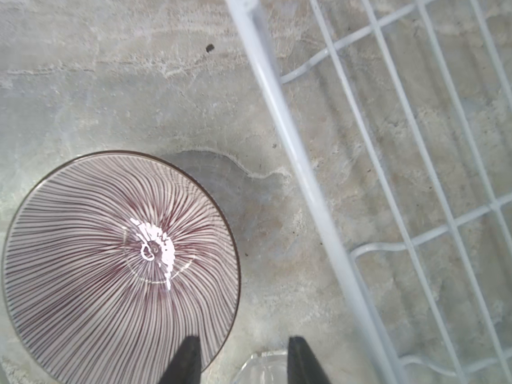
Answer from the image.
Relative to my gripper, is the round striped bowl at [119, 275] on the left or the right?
Left, that's it.

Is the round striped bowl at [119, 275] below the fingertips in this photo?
No.

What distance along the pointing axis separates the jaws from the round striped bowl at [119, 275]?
7.2 cm or so.

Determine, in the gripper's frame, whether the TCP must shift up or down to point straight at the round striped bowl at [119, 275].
Shift down.

